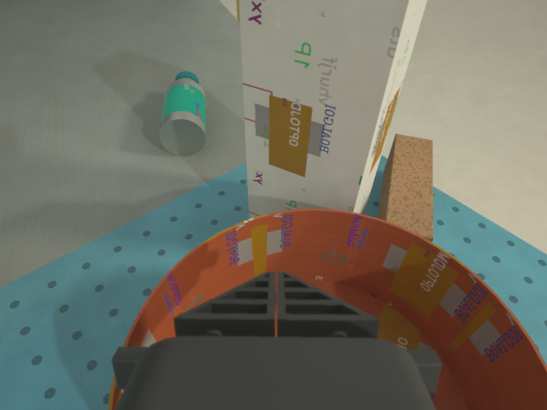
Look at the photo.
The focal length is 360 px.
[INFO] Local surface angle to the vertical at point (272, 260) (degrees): 2°
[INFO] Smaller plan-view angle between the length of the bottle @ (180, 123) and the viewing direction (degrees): 8°
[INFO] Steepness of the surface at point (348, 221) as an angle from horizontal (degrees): 90°
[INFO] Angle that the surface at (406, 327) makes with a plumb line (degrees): 90°
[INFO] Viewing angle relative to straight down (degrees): 44°
